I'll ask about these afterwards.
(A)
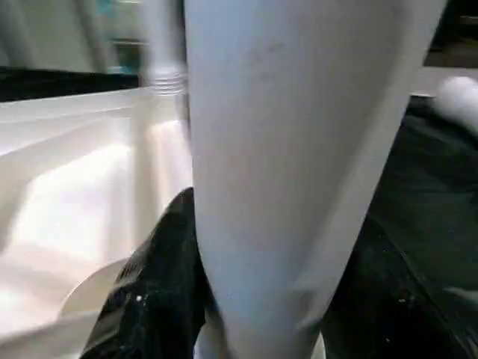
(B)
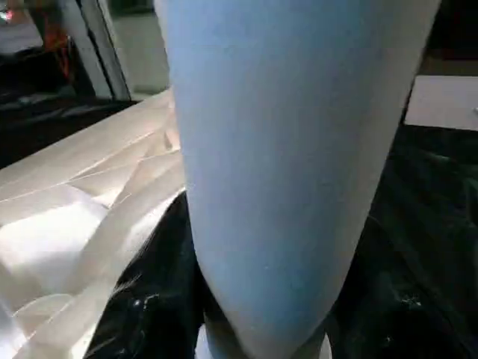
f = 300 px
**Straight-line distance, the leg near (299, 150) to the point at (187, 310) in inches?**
1.7

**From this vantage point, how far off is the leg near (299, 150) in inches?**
1.9

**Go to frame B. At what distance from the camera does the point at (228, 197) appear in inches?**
2.2

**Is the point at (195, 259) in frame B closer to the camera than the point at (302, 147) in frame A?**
No.

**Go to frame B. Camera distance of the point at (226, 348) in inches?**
3.2

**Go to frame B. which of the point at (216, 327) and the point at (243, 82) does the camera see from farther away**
point at (216, 327)

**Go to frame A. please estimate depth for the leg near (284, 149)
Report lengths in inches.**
1.9

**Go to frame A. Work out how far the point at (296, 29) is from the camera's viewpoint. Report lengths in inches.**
1.5

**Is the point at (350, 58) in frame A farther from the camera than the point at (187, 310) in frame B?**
No.

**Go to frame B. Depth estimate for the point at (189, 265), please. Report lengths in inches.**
2.7

